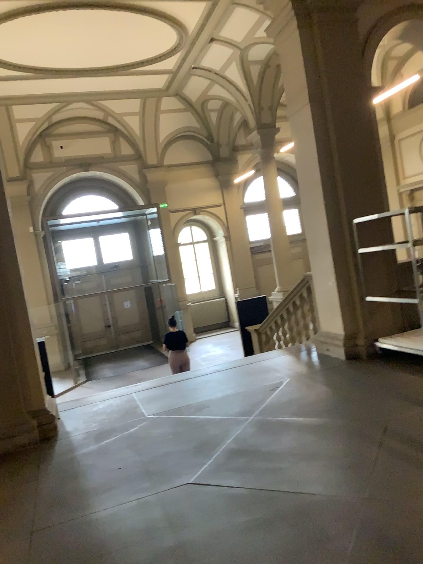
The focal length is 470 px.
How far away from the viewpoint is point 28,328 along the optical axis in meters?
4.72

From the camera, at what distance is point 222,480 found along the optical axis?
311 cm

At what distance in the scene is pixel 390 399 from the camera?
4.06 m

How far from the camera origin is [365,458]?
310 centimetres

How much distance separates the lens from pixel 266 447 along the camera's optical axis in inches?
139

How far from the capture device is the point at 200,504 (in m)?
2.85

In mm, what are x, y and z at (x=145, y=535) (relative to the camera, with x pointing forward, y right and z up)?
(2631, -375, -1429)

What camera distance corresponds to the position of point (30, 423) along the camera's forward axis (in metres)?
4.43

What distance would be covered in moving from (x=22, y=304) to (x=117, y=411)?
1.49 m

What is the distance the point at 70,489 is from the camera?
11.0 ft

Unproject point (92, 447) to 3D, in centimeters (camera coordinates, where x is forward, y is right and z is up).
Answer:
(408, -104, -145)

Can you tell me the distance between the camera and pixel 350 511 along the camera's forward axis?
2547 millimetres

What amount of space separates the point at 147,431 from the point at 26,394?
1.26 metres

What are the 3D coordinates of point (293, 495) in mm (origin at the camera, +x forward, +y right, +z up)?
(2787, 479, -1279)
